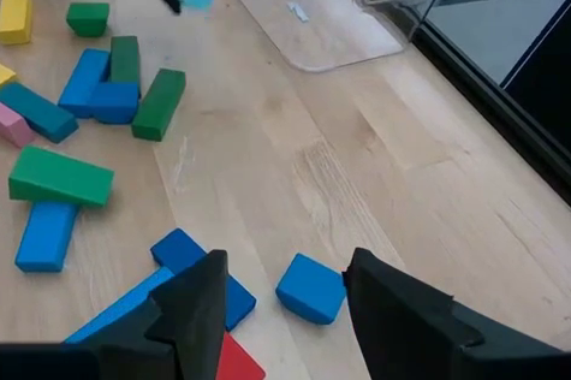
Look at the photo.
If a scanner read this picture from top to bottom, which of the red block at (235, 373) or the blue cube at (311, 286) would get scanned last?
the red block
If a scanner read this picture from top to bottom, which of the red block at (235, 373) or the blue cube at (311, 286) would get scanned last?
the red block
